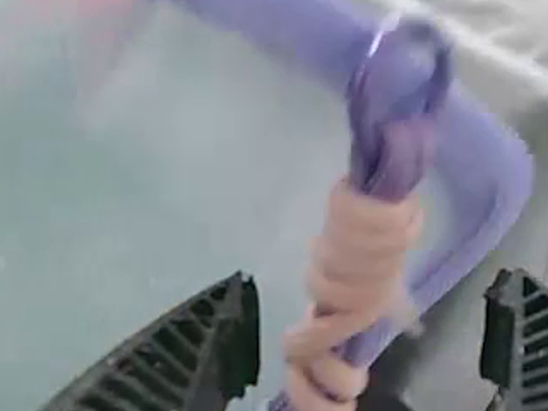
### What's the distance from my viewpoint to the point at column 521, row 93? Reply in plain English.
From the lens, the point at column 521, row 93 is about 59.0 cm away.

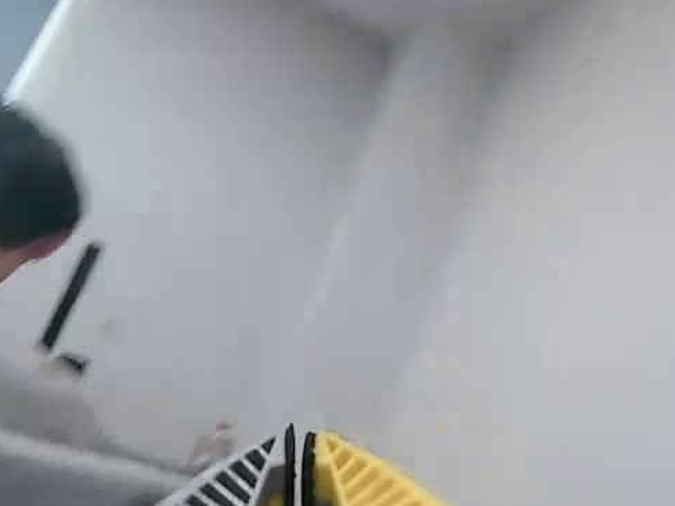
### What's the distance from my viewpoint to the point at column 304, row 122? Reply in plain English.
From the lens, the point at column 304, row 122 is about 217.6 cm away.

